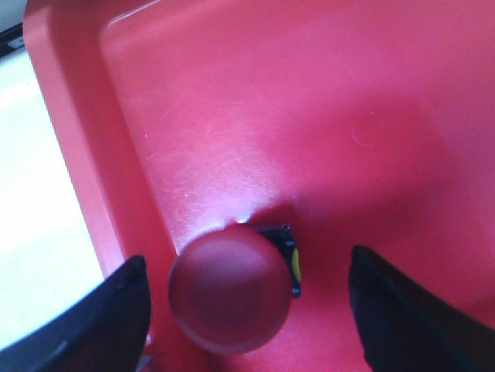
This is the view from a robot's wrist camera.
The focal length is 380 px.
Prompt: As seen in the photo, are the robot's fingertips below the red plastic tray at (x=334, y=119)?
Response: yes

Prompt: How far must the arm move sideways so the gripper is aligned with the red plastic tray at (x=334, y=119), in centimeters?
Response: right by 3.8 centimeters

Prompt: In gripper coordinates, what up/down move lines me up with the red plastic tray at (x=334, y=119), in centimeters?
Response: up by 3.6 centimeters

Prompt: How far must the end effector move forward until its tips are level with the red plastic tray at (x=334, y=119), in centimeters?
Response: 6.9 centimeters

